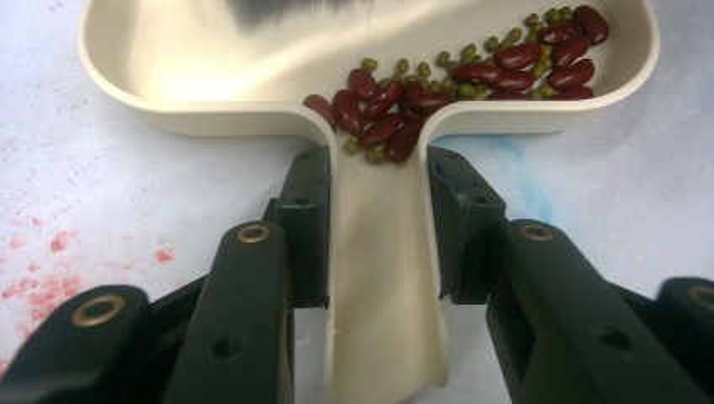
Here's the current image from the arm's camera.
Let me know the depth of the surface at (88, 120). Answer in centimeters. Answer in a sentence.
By my estimate, the surface at (88, 120) is 12.3 cm from the camera.
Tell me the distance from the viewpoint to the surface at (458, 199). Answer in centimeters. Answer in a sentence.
The camera's distance to the surface at (458, 199) comes out to 7.6 cm.
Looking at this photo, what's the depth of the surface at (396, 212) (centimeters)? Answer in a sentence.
Looking through the camera, the surface at (396, 212) is about 11.1 cm away.
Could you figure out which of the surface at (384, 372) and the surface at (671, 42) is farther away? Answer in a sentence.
Ranking the surface at (384, 372) and the surface at (671, 42) by depth, the farther comes out as the surface at (671, 42).
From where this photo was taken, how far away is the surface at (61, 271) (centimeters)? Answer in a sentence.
The surface at (61, 271) lies at roughly 10.9 cm from the camera.
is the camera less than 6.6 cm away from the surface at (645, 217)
Nope.
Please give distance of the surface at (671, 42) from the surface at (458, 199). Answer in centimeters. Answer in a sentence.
Between the surface at (671, 42) and the surface at (458, 199), the distance is 12.7 cm.
